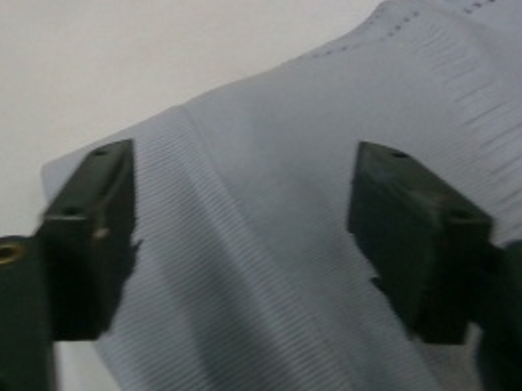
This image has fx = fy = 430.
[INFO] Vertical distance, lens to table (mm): 159
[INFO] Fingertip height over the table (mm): 61
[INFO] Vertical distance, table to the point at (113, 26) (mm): 0
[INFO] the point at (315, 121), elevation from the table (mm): 27
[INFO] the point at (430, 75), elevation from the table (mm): 32
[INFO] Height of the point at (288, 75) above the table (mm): 28
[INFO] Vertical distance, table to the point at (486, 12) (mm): 30
